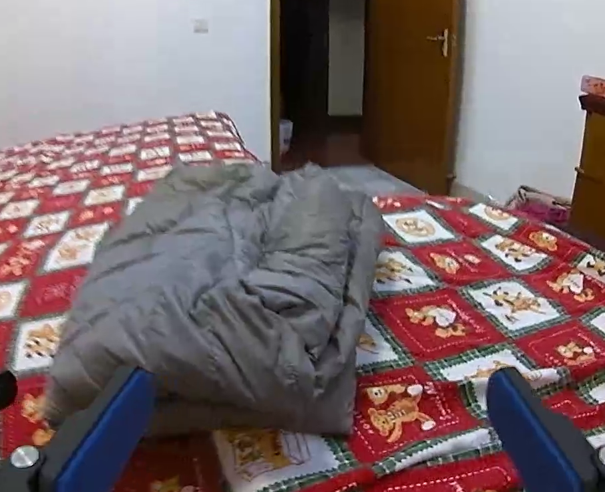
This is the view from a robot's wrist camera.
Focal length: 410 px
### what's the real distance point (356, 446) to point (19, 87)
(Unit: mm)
2597 mm

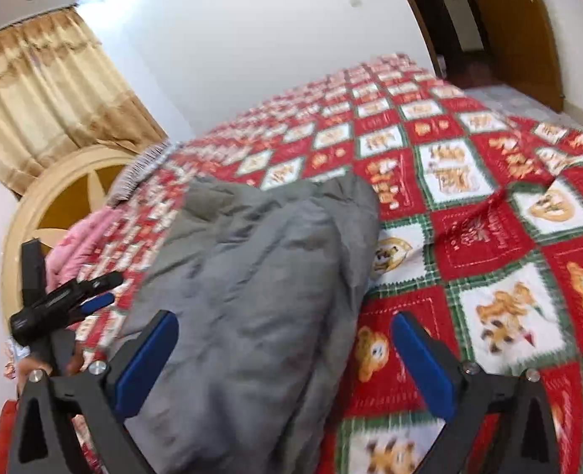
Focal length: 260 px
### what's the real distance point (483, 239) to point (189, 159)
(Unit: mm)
1132 mm

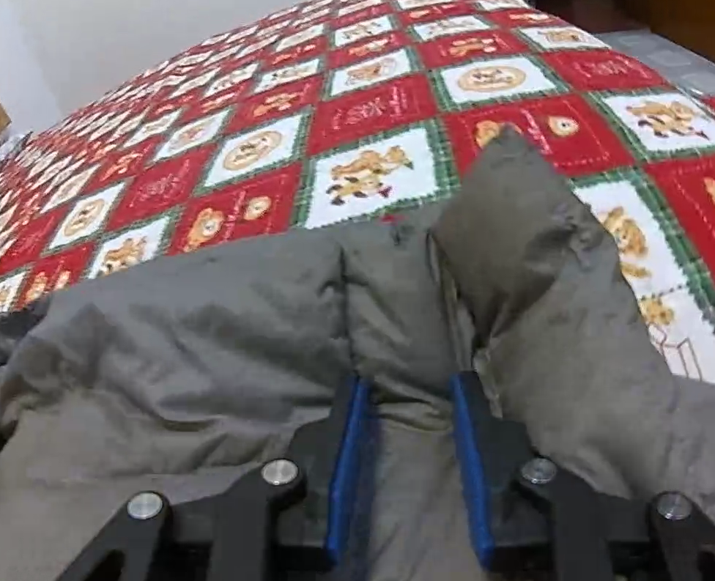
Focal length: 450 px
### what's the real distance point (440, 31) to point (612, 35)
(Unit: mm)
2069 mm

